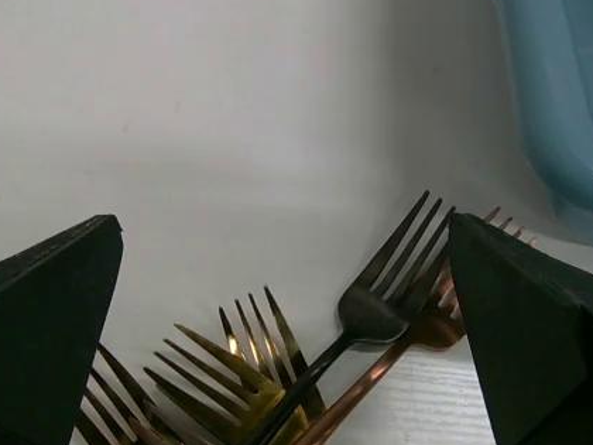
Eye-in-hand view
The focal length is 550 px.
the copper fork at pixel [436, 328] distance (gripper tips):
8.9 cm
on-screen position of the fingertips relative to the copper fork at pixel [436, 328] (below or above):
above
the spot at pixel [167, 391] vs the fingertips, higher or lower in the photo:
lower
